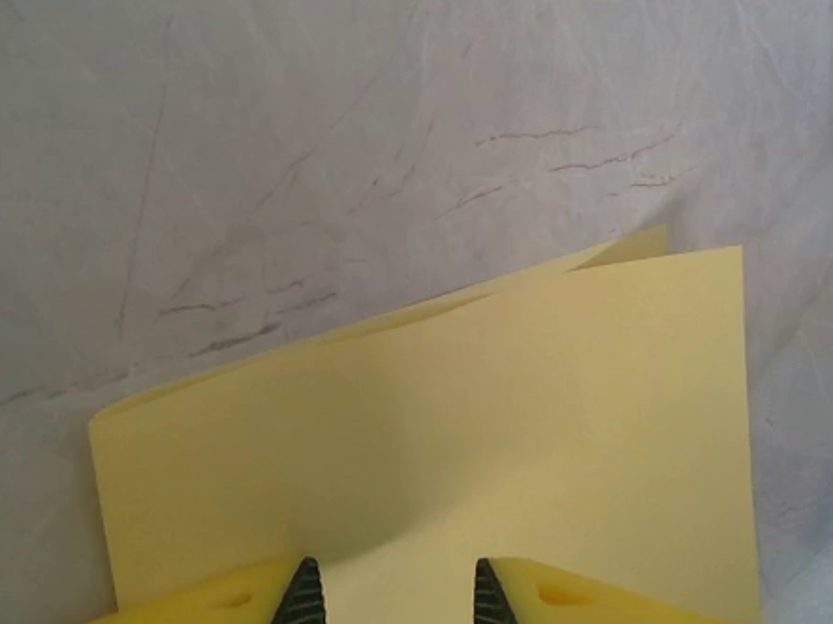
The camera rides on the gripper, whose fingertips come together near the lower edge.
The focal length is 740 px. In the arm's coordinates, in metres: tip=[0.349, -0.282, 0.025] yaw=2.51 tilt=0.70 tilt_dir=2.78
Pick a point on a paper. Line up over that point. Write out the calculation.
Paper: pixel (557, 421)
Where the gripper would land: (361, 571)
Gap right in the picture ~ 0.038 m
Gap up in the picture ~ 0.011 m
Picture right, in the arm's axes = (cos(yaw), sin(yaw)) = (cos(2.51), sin(2.51)) = (-0.807, 0.590)
Picture up, in the arm's axes = (-sin(yaw), cos(yaw)) = (-0.590, -0.807)
Move = gap right * picture right + gap up * picture up = 0.038 * (-0.807, 0.590) + 0.011 * (-0.590, -0.807) = (-0.037, 0.014) m
Goal = tip + move = (0.349, -0.282) + (-0.037, 0.014) = (0.312, -0.268) m
Distance to move = sqrt((-0.037)**2 + 0.014**2) = 0.040 m
Lined up already (within 0.02 m)? 0.040 >= 0.02, so no
